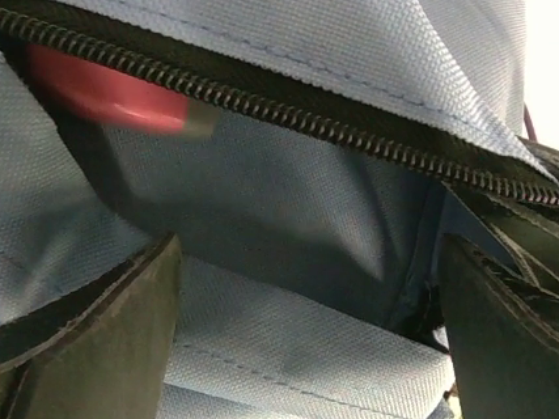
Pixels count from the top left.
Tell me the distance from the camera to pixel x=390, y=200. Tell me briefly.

Depth: 18.1 cm.

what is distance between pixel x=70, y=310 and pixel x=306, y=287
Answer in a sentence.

My estimate is 9.2 cm.

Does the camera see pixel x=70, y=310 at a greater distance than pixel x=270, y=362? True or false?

false

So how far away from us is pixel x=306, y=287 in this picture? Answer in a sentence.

The camera is 17.6 cm from pixel x=306, y=287.

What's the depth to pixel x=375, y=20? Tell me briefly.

9.4 cm, roughly.

